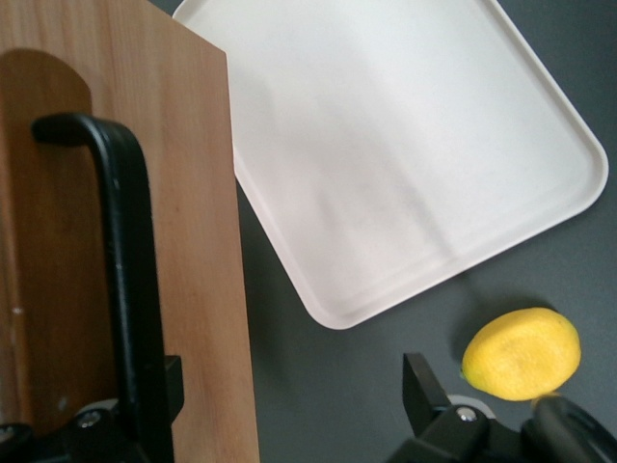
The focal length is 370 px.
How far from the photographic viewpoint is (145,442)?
0.357 ft

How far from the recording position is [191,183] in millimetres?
189

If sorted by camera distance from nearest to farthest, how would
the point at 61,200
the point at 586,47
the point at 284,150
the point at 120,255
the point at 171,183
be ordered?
the point at 120,255, the point at 61,200, the point at 171,183, the point at 586,47, the point at 284,150

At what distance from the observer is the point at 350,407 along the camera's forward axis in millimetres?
361

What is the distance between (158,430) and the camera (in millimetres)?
117

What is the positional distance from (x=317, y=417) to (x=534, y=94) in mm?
351

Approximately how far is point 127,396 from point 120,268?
0.04 meters

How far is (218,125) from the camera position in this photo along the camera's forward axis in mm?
218

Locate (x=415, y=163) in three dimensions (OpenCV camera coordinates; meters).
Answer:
(0.088, -0.059, 0.320)

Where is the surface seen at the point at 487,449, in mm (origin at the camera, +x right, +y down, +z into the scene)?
(41, 52, 87)

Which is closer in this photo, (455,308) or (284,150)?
(455,308)

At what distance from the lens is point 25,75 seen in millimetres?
119

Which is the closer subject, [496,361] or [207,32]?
[496,361]

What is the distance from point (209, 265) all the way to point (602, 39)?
31.1 centimetres

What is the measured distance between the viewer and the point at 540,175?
28.3 centimetres

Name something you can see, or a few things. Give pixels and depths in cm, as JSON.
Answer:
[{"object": "handle", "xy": [125, 271], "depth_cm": 10.4}]

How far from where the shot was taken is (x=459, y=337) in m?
0.32

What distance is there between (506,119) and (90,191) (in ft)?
0.95
